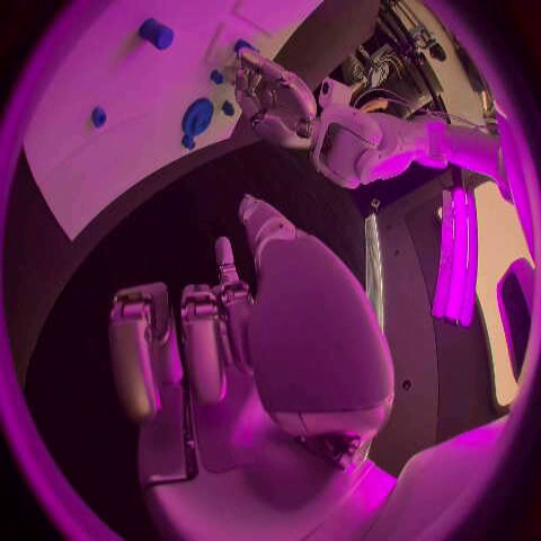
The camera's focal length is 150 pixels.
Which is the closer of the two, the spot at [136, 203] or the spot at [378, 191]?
spot at [136, 203]

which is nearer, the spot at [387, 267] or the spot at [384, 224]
spot at [387, 267]

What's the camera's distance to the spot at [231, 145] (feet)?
1.4

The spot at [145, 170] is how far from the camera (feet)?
0.6

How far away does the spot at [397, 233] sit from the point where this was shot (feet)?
5.1

